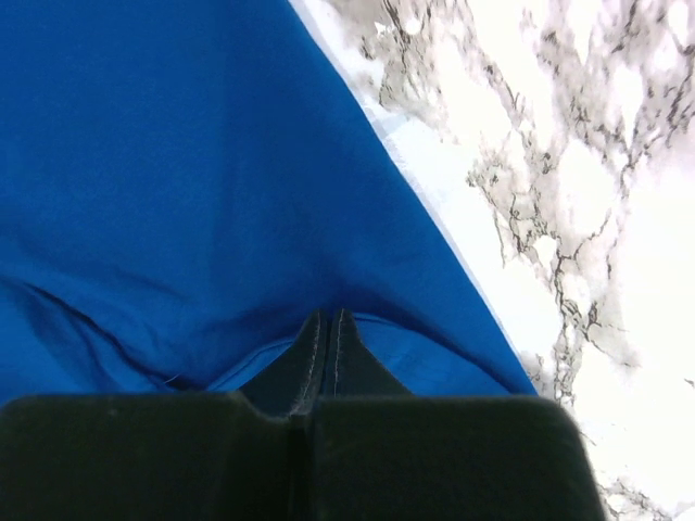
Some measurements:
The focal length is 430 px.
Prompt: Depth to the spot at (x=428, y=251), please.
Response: 16.9 cm

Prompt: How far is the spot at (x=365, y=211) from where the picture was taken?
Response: 15.7 cm

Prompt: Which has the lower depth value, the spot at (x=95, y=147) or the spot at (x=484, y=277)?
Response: the spot at (x=95, y=147)

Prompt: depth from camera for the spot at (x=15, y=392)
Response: 16.5 cm

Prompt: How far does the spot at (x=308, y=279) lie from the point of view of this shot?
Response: 16.9 cm

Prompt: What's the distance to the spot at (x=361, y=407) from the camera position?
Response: 3.4 cm

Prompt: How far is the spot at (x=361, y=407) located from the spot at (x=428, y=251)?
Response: 14.0 cm

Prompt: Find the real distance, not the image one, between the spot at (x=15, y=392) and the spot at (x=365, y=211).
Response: 15.3 cm

